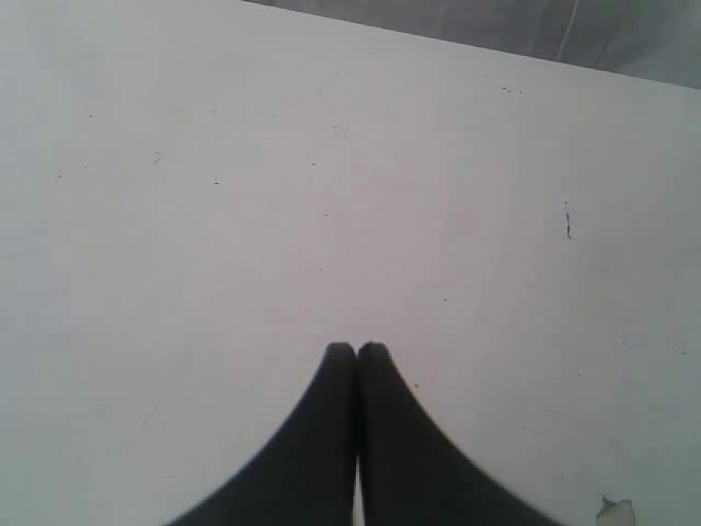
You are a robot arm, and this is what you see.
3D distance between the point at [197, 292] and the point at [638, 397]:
27.7cm.
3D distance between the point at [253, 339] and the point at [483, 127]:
31.1cm.
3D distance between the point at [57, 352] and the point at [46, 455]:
6.1cm.
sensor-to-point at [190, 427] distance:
28.6cm.
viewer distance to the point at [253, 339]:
32.7cm.
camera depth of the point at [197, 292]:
34.9cm.
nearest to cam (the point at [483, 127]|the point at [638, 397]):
The point at [638, 397].
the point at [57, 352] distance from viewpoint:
31.1cm.
